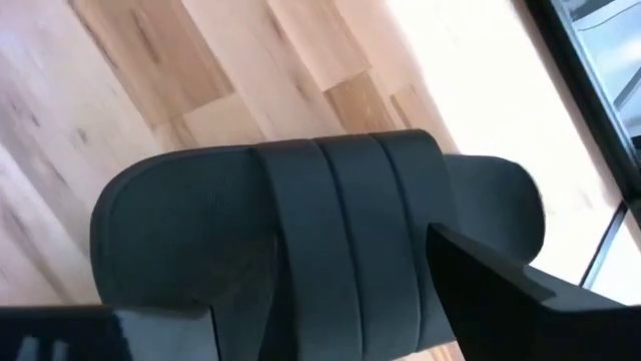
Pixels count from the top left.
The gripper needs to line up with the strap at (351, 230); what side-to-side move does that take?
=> Left 0.2 cm
